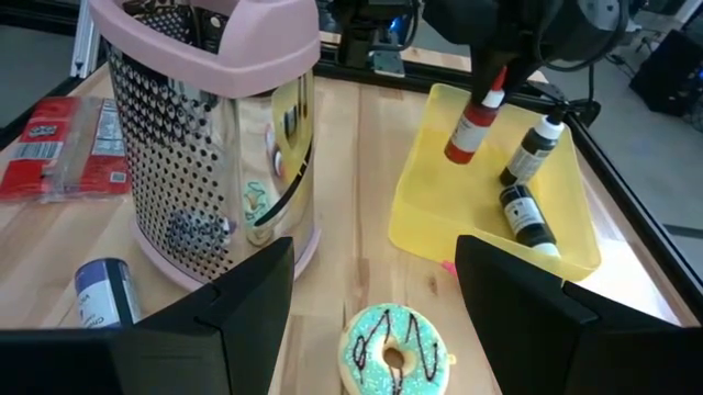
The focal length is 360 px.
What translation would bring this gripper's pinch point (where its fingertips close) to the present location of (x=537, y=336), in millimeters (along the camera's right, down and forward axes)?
(26, 9, -40)

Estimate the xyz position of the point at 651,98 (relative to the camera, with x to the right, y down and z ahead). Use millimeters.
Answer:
(2443, -774, 2854)

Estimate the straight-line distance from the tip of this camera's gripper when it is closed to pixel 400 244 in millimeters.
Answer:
253

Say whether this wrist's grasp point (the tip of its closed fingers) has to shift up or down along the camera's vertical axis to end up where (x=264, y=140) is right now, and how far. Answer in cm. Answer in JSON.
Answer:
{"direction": "up", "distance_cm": 4.8}

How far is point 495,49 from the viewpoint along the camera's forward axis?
31.0 centimetres

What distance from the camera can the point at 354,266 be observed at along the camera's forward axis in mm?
338

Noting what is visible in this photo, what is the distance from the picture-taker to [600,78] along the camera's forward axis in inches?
123.30

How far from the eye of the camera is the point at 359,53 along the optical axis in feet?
1.87

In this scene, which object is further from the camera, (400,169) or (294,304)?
(400,169)

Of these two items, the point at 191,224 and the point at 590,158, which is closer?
the point at 191,224

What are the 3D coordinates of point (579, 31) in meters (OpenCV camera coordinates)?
(0.174, -0.123, 0.268)

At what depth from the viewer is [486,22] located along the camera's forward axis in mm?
285

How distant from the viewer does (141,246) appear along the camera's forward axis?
0.938 feet

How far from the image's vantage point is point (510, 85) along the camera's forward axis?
1.180 feet

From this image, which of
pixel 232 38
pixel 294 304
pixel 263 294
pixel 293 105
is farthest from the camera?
pixel 294 304

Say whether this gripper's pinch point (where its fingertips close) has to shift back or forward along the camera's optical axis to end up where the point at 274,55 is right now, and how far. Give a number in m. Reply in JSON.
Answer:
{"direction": "forward", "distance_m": 0.057}

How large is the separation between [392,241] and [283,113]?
20.2 cm

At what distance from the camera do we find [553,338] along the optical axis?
65mm

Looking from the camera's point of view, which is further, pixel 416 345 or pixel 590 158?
pixel 590 158

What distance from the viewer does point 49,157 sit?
350mm

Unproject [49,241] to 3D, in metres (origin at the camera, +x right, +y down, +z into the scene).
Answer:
(-0.256, 0.041, 0.303)

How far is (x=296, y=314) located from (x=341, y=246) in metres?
0.08

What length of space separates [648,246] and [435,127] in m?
0.30

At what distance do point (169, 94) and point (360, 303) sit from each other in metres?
0.22

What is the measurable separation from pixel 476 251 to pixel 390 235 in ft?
0.87

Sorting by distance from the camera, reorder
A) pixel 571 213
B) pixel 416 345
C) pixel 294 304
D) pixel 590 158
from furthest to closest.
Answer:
pixel 590 158 → pixel 571 213 → pixel 294 304 → pixel 416 345

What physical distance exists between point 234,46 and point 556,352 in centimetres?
15.5
